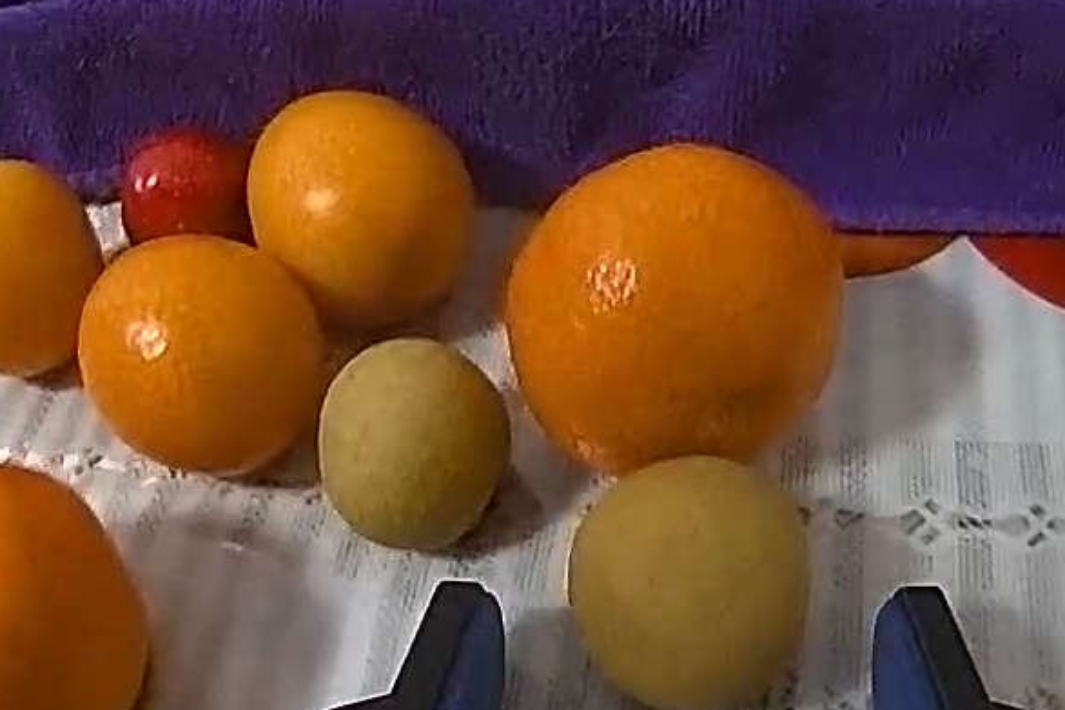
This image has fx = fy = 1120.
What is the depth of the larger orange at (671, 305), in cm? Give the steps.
Real size ≈ 3.9 cm
Edges: (506, 326), (842, 284)
Apparent size = √((842 - 506)² + (326 - 284)²) = 339 px
Depth = focal length · real size / apparent size = 1120 · 3.9 / 339 = 12.9 cm
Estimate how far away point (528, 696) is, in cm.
12.5
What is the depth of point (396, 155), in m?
0.149
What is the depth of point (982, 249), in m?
0.167
